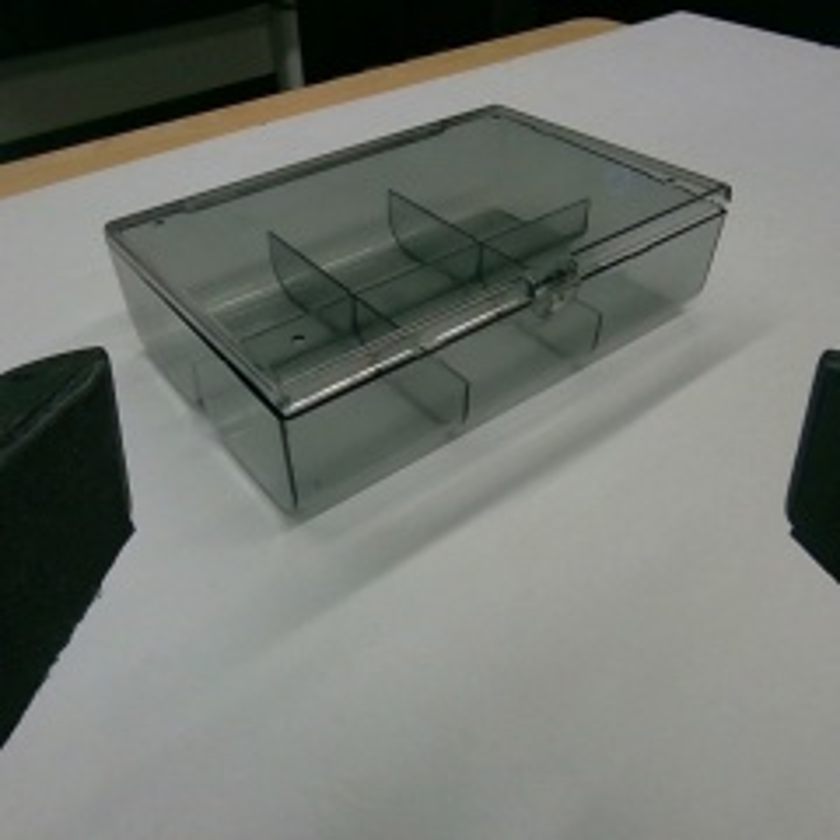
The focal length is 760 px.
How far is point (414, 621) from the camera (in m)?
0.196
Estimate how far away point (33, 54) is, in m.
1.514
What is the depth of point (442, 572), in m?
0.208
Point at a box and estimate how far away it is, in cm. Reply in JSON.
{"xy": [439, 278], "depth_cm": 30.6}
